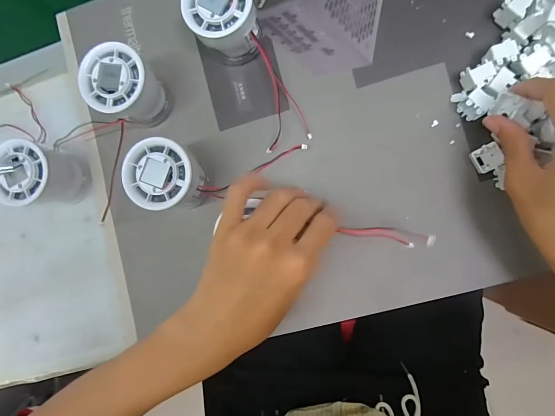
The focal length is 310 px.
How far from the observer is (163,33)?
1.051ft

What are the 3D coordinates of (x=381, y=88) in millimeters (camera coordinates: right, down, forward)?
(94, -108, 276)

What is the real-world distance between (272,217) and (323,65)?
16.3 cm

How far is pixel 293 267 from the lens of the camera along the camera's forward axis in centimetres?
18.7

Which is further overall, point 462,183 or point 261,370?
point 261,370

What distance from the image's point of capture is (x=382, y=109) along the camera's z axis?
0.278m

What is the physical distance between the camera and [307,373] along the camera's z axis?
44.5 cm

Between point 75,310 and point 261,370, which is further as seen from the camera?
point 261,370

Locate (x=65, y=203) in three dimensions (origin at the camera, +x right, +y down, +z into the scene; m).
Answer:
(-0.211, -0.004, 0.324)

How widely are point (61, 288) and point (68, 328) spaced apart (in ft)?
0.138

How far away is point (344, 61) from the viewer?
281 mm

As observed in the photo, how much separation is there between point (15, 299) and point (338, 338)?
1.394 ft

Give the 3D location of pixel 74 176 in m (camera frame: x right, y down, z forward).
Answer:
(-0.200, -0.031, 0.319)

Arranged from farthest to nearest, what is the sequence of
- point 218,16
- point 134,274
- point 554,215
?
point 134,274 → point 218,16 → point 554,215

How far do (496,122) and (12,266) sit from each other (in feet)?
1.565

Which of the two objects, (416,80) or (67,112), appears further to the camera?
(67,112)

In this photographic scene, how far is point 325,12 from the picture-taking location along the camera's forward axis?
0.937 ft

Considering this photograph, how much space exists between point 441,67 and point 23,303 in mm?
467

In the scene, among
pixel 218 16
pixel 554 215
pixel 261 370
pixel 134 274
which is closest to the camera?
pixel 554 215

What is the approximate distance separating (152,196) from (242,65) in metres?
0.149

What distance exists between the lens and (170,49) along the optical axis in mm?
319

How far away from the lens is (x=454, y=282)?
0.858ft

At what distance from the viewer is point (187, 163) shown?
253 mm
